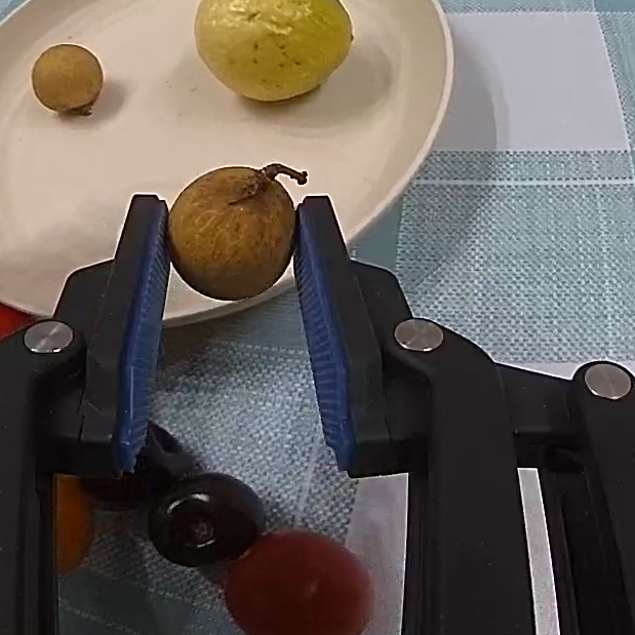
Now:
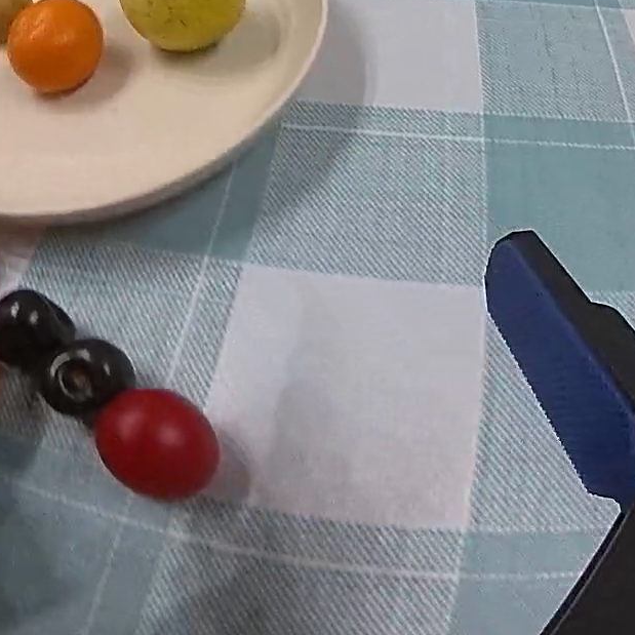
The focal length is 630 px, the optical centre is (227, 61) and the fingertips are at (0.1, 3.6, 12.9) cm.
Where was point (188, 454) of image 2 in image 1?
[339, 609]
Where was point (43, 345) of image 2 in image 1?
[149, 479]
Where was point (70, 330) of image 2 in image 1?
[179, 459]
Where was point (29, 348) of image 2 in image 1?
[133, 488]
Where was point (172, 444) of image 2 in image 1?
[320, 601]
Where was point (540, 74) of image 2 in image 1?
out of view
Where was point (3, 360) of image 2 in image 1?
[99, 498]
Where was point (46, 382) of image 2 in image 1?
[157, 526]
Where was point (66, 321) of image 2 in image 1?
[173, 448]
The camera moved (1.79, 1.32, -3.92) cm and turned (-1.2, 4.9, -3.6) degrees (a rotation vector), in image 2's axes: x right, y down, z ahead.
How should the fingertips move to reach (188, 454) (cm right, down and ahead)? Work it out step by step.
Same point in image 1: (339, 609)
Lens distortion: too large to triangulate
Estimated depth ≈ 13.0 cm
Right of the camera ≈ -1.0 cm
Down from the camera ≈ 9.5 cm
Offset = (right, down, depth) - fingertips = (-1.0, 9.5, 13.0) - (0.1, 3.6, 12.9) = (-1.1, 5.9, 0.1) cm
Would closing now pinch that exact spot? no
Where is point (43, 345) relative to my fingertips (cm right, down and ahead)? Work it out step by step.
Same point in image 1: (149, 479)
Lens distortion: too large to triangulate
Estimated depth ≈ 16.1 cm
Right of the camera ≈ -5.3 cm
Down from the camera ≈ 8.1 cm
Offset = (right, down, depth) - fingertips = (-5.3, 8.1, 16.1) - (0.1, 3.6, 12.9) = (-5.4, 4.5, 3.2) cm
Would closing now pinch that exact spot? no
